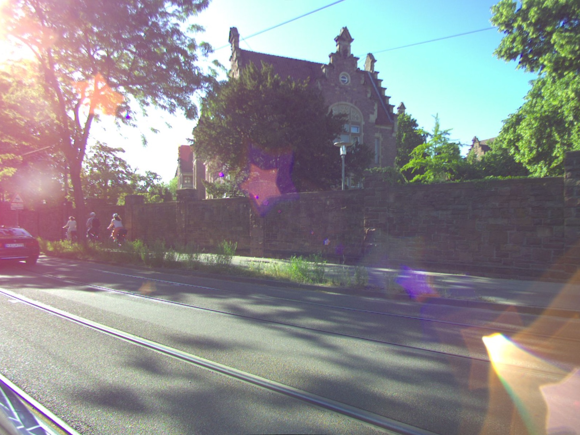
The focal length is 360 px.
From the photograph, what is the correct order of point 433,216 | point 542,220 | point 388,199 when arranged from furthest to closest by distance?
point 388,199 → point 433,216 → point 542,220

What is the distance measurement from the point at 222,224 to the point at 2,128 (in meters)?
18.0

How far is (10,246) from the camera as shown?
1155 cm

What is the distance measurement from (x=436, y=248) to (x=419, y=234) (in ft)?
1.86

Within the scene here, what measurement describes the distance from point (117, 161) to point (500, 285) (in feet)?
148

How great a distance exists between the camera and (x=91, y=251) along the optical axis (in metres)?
15.4

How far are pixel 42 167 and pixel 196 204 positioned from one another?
98.4 ft

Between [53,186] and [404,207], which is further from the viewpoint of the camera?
[53,186]

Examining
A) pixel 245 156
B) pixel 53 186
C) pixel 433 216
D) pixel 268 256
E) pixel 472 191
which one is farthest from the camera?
pixel 53 186

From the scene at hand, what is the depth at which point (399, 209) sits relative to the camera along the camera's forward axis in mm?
10142

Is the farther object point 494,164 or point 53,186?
point 494,164

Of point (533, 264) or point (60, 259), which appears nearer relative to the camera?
point (533, 264)

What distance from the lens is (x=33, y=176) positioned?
3643 centimetres

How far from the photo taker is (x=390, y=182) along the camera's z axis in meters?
10.5

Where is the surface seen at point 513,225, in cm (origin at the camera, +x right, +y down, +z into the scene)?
(523, 18, 842)

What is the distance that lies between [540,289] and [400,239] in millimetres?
3663

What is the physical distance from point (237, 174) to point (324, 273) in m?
18.1

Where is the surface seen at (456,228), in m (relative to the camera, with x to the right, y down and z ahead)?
(4.26, 0.28, 9.21)

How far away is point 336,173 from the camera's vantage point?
803 inches

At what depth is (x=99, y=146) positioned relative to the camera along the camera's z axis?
144ft

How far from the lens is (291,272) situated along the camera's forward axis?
29.2 ft

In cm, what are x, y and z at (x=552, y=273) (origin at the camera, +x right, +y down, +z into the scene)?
(575, 120, 791)

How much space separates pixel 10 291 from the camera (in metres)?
8.08
